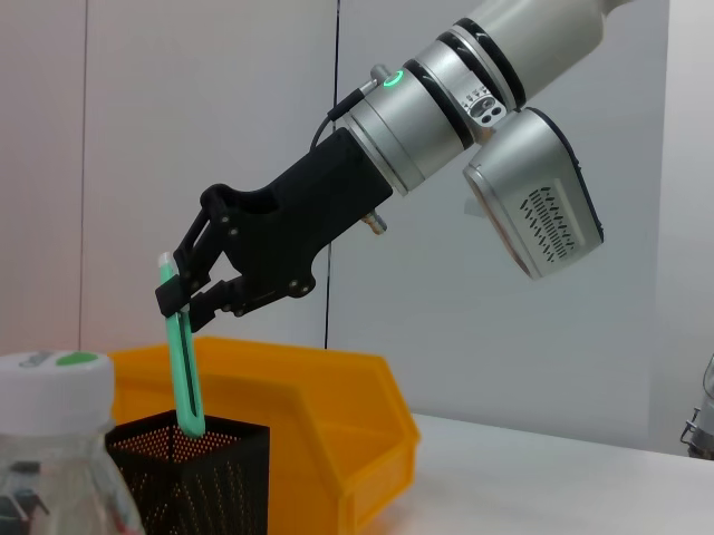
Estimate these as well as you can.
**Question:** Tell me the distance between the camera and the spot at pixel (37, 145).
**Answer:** 517 mm.

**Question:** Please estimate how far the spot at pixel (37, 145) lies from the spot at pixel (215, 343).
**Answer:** 216 mm.

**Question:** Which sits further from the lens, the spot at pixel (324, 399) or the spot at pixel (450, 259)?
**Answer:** The spot at pixel (450, 259).

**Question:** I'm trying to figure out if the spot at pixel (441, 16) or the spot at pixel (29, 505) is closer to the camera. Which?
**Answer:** The spot at pixel (29, 505).

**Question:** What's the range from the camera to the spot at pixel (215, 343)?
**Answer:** 605 mm.

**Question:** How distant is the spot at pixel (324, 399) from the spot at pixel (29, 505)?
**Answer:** 396 mm.

